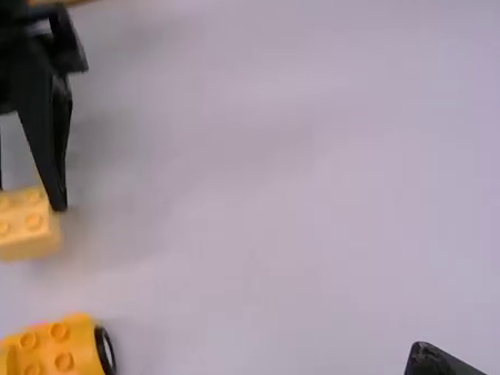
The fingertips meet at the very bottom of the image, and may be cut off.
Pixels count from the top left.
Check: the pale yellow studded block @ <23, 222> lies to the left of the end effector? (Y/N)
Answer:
Y
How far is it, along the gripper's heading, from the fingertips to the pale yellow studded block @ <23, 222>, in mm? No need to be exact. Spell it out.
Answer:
one hundred twenty-eight millimetres
